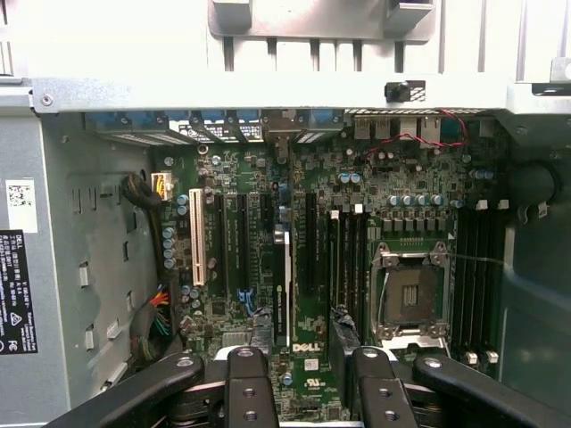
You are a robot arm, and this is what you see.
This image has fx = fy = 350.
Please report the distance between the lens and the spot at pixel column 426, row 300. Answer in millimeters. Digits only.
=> 337
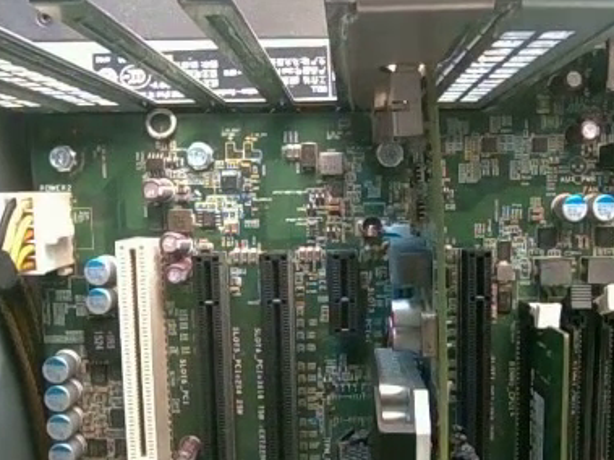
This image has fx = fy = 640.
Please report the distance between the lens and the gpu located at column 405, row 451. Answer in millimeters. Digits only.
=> 125
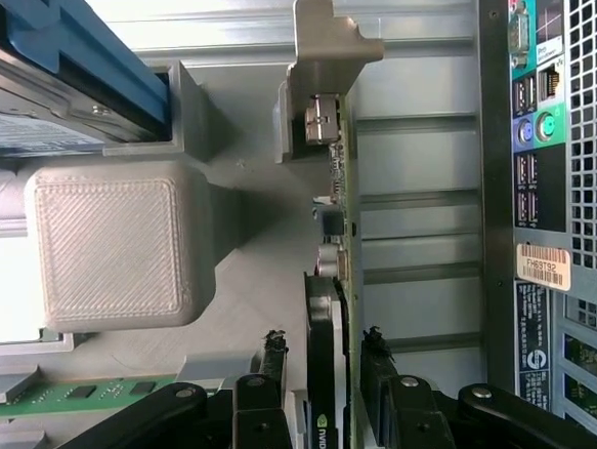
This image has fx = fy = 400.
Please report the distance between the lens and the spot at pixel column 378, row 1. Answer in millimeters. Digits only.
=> 210
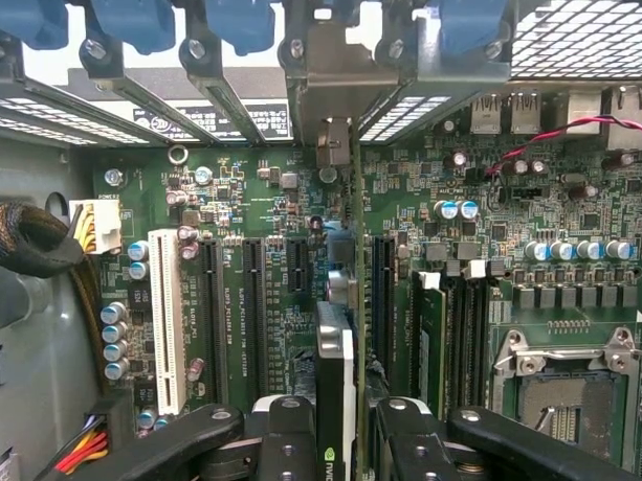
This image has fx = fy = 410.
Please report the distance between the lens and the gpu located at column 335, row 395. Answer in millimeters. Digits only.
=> 128
